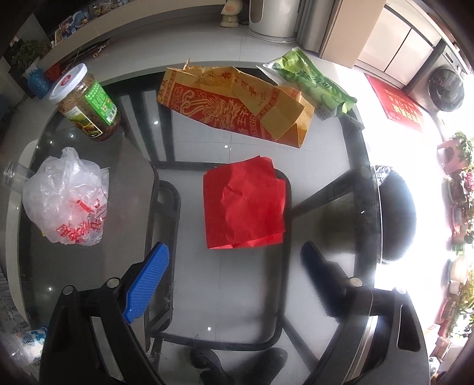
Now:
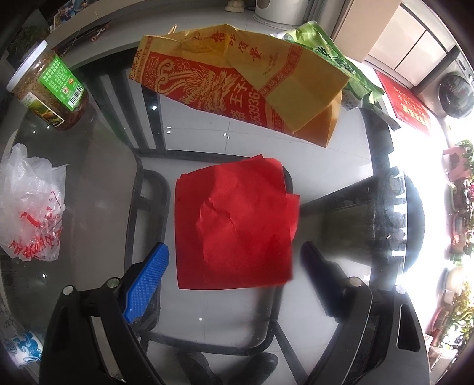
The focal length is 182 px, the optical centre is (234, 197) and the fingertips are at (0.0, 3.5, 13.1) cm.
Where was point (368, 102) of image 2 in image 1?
[340, 111]
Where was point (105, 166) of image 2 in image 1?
[131, 174]
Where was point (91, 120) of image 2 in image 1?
[123, 133]
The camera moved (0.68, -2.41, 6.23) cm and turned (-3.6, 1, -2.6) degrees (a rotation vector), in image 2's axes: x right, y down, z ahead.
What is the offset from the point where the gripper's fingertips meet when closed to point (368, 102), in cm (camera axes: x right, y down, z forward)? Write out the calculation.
Same point in image 1: (340, 111)
Lens distortion: too large to triangulate
Depth by eye ≈ 14.1 cm
Right of the camera ≈ 15.0 cm
Down from the camera ≈ -10.7 cm
From the fingertips = (right, down, depth) − fingertips = (15.0, -10.7, 14.1) − (0.0, 3.5, 13.1) = (15.0, -14.2, 1.0) cm
Would the fingertips close on that exact spot? no
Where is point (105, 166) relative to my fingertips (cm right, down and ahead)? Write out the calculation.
Same point in image 1: (131, 174)
Lens distortion: too large to triangulate
Depth by eye ≈ 23.0 cm
Right of the camera ≈ -20.2 cm
Down from the camera ≈ -4.9 cm
From the fingertips = (right, down, depth) − fingertips = (-20.2, -4.9, 23.0) − (0.0, 3.5, 13.1) = (-20.2, -8.4, 9.9) cm
Would the fingertips close on that exact spot? no
